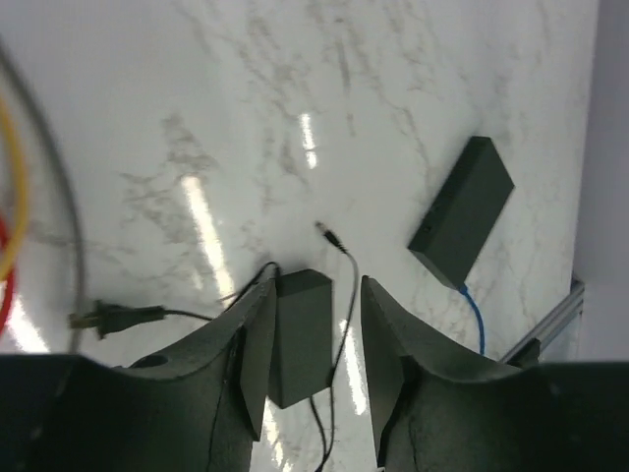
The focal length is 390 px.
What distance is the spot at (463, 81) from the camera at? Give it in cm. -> 42.7 cm
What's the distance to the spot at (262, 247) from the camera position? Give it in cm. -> 32.0 cm
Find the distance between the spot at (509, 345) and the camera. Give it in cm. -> 66.0 cm
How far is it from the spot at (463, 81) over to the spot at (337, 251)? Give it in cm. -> 24.3 cm
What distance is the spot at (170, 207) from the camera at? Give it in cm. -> 26.7 cm
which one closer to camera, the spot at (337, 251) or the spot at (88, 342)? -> the spot at (88, 342)
